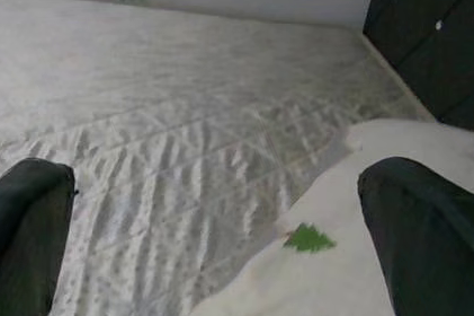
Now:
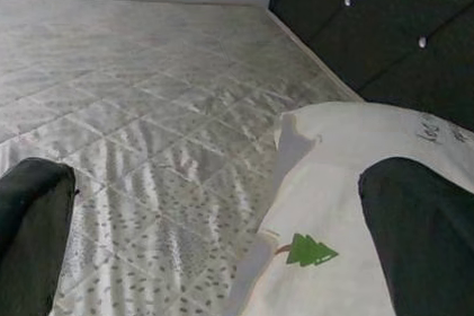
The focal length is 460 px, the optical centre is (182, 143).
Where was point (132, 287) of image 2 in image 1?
[156, 258]
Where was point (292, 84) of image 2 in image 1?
[367, 104]
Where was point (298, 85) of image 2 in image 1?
[375, 106]
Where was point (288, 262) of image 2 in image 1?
[285, 246]
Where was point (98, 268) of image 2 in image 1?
[131, 237]
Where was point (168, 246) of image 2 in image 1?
[199, 231]
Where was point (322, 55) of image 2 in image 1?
[408, 80]
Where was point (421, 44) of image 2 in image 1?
out of view
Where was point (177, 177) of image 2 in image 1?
[225, 174]
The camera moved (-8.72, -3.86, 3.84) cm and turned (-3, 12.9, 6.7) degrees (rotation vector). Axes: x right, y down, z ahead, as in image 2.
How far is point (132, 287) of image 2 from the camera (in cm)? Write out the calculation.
Match in image 1: (156, 258)
Lens distortion: small
Without the rotation = (156, 258) rotated by (3, -12.9, -6.7) degrees = (63, 245)
Disparity in x = 63 − 132 = -69 px
Pixels from centre = 63 − 182 = -119 px
Depth = (focal length × move right − pixels from centre × move ahead) / disparity = (460 × (-8.72) − (-119) × 3.84) / (-69) = (-4011.2 − (-456.96)) / (-69) = -3554.24 / (-69) = 51.5 cm
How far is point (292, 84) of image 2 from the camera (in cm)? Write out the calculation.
Match in image 1: (367, 104)
Lens distortion: small
Without the rotation = (367, 104) rotated by (3, -12.9, -6.7) degrees = (249, 68)
Disparity in x = 249 − 292 = -43 px
Pixels from centre = 249 − 182 = 67 px
Depth = (focal length × move right − pixels from centre × move ahead) / disparity = (460 × (-8.72) − 67 × 3.84) / (-43) = (-4011.2 − 257.28) / (-43) = -4268.48 / (-43) = 99.3 cm
